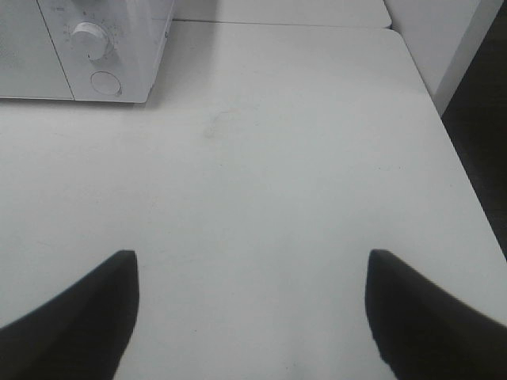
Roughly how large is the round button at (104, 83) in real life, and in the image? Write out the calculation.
Physical size ≈ 3.5 cm
Endpoints: (91, 83), (120, 83)
Size in pixels = 120 - 91 = 29 px
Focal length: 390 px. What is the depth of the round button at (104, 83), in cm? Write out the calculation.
Distance = focal length · physical size / size in pixels = 390 · 3.5 / 29 = 47.1 cm
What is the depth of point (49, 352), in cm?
6.7
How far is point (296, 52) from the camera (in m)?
0.63
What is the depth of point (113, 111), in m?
0.53
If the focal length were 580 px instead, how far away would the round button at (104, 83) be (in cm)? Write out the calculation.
Distance = focal length · physical size / size in pixels = 580 · 3.5 / 29 = 70.0 cm
